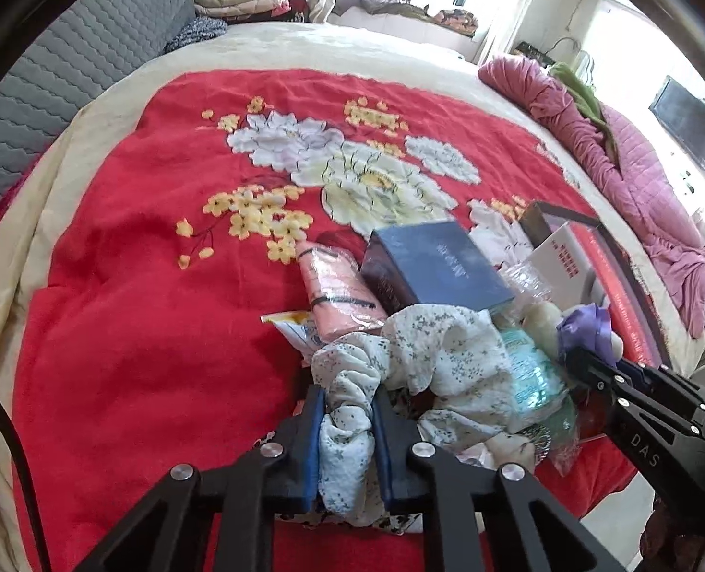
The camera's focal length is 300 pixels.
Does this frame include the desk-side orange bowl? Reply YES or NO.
NO
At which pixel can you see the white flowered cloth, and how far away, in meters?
(429,361), 0.119m
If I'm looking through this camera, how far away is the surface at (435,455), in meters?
0.070m.
